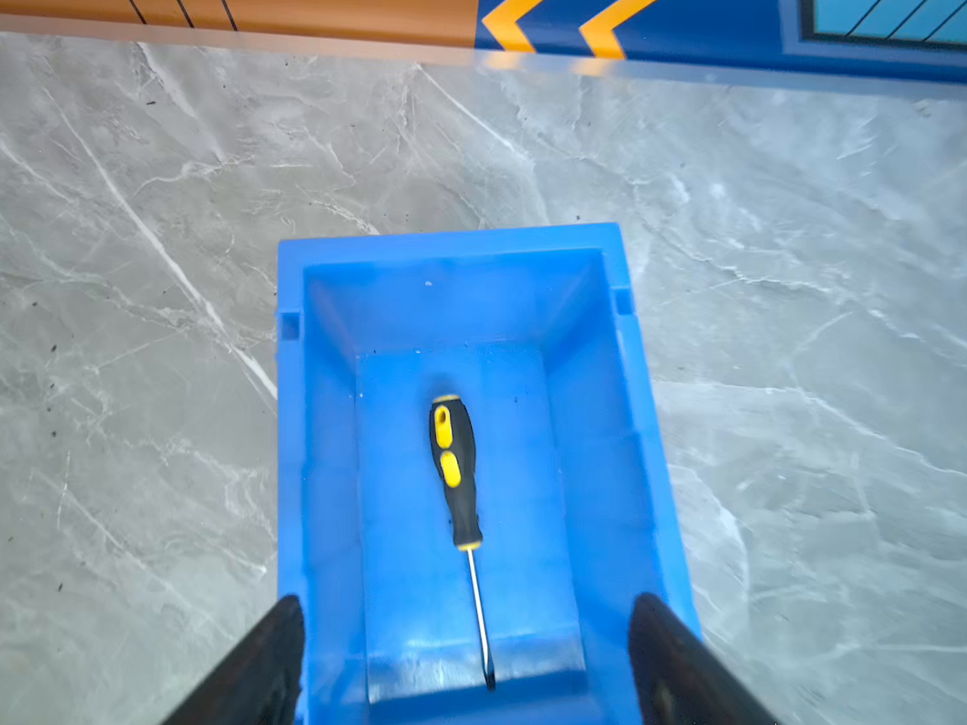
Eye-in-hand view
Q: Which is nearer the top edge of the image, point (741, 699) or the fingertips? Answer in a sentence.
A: The fingertips are closer to the top edge than point (741, 699).
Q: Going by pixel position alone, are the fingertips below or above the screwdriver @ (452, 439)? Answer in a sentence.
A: In the camera image, the fingertips are below the screwdriver @ (452, 439).
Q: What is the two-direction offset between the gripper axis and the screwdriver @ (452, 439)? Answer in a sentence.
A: The alignment correction needed for the screwdriver @ (452, 439) in the tool frame is 10 mm left and 58 mm down.
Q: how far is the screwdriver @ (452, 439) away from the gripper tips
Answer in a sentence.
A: The gap between the jaw tips and the screwdriver is about 160 mm.
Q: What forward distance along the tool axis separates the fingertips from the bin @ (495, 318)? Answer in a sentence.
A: Only counting the approach direction, the bin is forward of the fingertip plane by 183 mm.
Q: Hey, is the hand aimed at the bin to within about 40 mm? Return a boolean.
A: True
